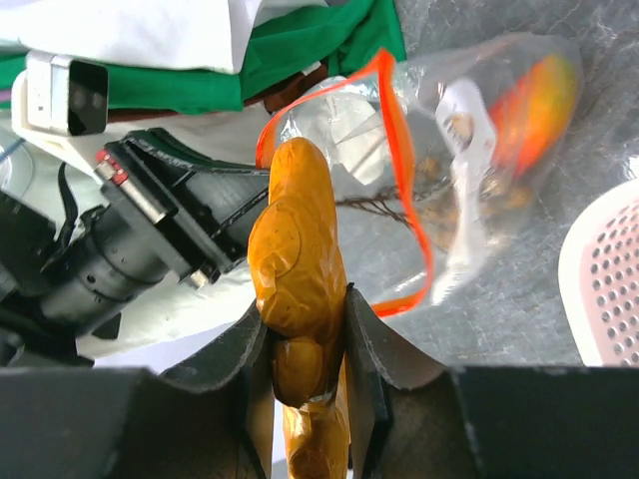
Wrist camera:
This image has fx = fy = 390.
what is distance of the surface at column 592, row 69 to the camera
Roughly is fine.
The distance from the camera to the surface at column 592, row 69 is 30 cm.
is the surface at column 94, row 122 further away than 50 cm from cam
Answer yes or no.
No.
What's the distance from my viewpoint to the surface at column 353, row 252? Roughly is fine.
The surface at column 353, row 252 lies at roughly 62 cm from the camera.
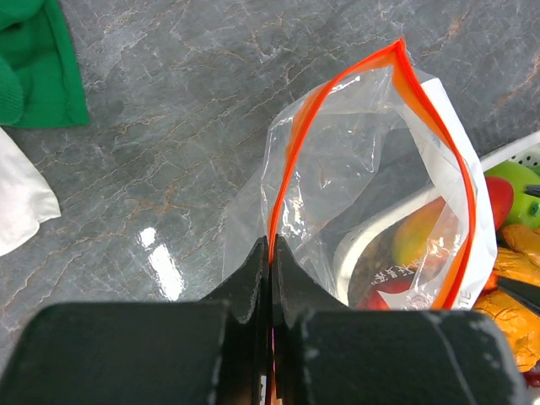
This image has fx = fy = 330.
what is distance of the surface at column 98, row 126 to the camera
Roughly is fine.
The distance from the camera to the surface at column 98, row 126 is 31 cm.
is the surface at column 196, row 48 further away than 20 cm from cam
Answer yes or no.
Yes.
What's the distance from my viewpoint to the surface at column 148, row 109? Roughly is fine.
The surface at column 148, row 109 lies at roughly 31 cm from the camera.
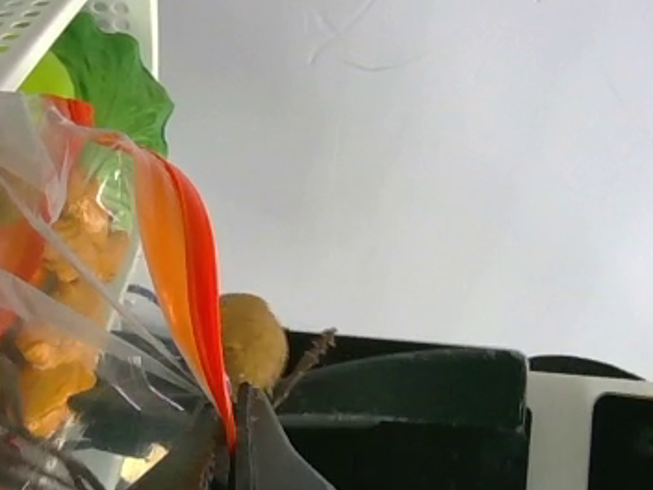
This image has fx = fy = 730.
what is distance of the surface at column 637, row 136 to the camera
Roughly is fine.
The distance from the camera to the surface at column 637, row 136 is 72 cm.
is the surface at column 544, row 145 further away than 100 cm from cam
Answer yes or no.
No.
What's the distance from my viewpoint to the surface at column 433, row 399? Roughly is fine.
The surface at column 433, row 399 lies at roughly 20 cm from the camera.
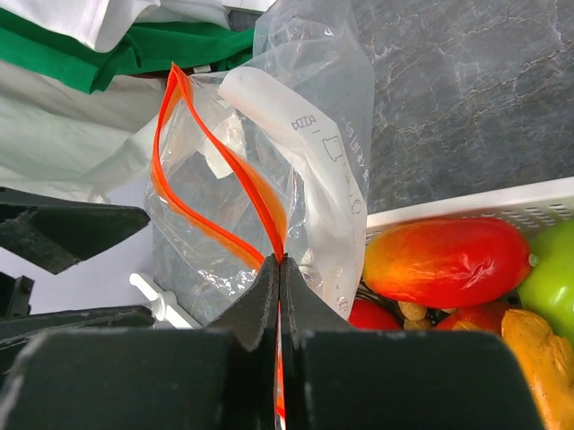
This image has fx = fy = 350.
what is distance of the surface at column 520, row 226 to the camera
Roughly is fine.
The distance from the camera to the surface at column 520, row 226 is 23 cm.
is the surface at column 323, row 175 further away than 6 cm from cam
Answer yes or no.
Yes.
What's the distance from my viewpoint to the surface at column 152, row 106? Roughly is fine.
The surface at column 152, row 106 lies at roughly 62 cm from the camera.
